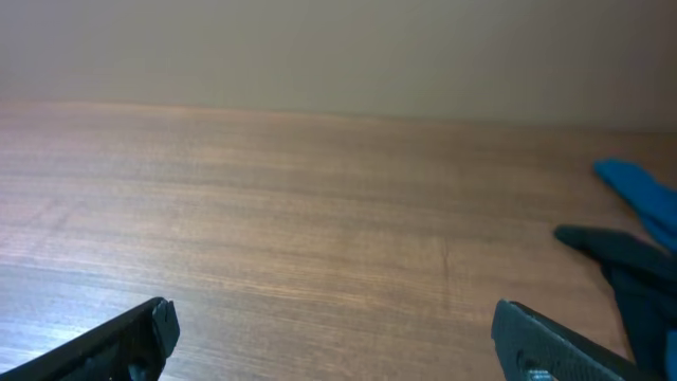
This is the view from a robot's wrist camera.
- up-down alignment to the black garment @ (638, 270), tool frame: down 13.2 cm
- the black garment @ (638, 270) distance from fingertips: 36.7 cm
